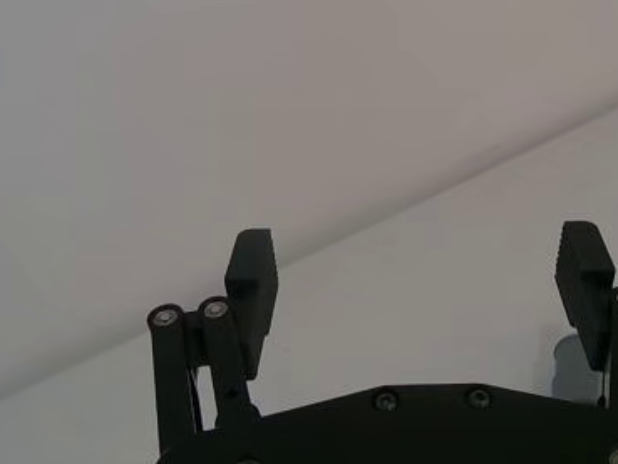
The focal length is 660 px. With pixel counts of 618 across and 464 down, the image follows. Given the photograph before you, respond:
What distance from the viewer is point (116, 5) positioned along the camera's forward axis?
1.097 feet

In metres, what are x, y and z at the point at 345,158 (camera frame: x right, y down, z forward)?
(0.025, -0.048, 0.428)

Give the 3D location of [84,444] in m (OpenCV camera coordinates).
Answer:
(-0.106, 0.101, 0.343)

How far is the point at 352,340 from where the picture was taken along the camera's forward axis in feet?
1.169

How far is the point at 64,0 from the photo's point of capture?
32.5 cm

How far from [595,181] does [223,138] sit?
238mm

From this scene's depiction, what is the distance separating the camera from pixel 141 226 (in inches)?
15.53

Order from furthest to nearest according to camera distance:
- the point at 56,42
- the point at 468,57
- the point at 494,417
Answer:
1. the point at 468,57
2. the point at 56,42
3. the point at 494,417

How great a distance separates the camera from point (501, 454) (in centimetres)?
9.6

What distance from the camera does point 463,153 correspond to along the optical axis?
46.5cm

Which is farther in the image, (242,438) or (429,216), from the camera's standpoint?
(429,216)

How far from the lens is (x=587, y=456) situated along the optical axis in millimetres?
94

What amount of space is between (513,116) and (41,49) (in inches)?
12.28

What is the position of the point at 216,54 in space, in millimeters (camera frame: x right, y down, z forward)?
(-50, -98, 364)

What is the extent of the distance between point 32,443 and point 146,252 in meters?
0.112

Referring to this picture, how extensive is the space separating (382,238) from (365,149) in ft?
0.195

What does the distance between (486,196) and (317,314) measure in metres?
0.140

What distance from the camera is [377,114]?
0.421m

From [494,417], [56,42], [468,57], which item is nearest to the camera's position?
[494,417]

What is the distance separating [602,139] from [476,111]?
3.71 inches

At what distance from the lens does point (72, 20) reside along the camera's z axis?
33.0 centimetres

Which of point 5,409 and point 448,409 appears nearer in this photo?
point 448,409

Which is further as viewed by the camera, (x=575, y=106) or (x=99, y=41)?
(x=575, y=106)
